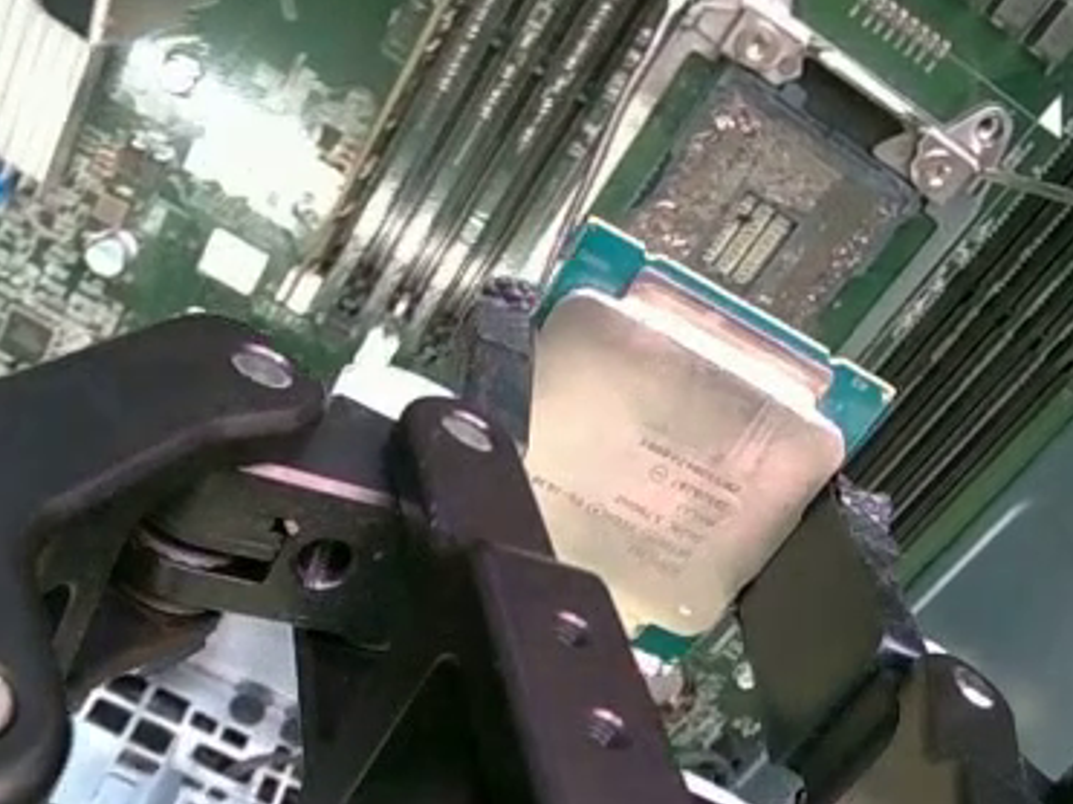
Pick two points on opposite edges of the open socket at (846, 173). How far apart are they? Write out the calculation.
Real span ≈ 7.7 cm
Edges: (640, 67), (959, 231)
Span in the image = √((959 − 640)² + (231 − 67)²) = 359 px
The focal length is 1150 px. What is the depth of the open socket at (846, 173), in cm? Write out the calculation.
Depth = focal length × real span ÷ span in the image = 1150 × 7.7 ÷ 359 = 24.7 cm
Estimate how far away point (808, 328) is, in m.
0.261
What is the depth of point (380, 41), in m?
0.235
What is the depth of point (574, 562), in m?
0.155
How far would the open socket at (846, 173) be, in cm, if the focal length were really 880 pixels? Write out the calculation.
Depth = focal length × real span ÷ span in the image = 880 × 7.7 ÷ 359 = 18.9 cm
